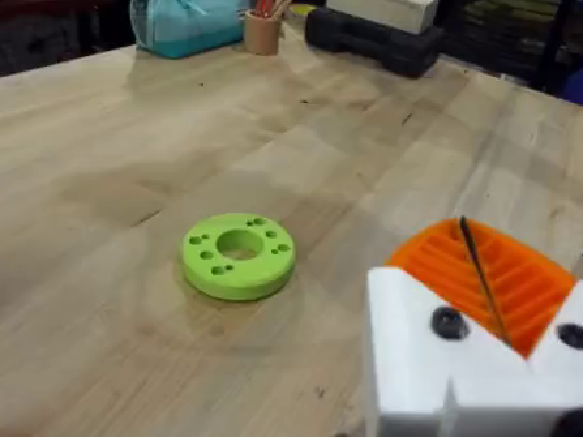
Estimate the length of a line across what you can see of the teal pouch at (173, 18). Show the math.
Actual size ≈ 17.4 cm
Endpoints: (131, 23), (239, 12)
Size in the image = √((239 − 131)² + (23 − 12)²) = 109 px
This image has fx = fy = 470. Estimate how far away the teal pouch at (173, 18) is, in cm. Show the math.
Distance = focal length × actual size / size in the image = 470 × 17.4 / 109 = 75.0 cm
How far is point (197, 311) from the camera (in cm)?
33.7
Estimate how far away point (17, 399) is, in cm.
26.4
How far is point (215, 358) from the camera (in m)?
0.309
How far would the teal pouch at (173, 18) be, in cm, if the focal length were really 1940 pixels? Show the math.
Distance = focal length × actual size / size in the image = 1940 × 17.4 / 109 = 309.7 cm
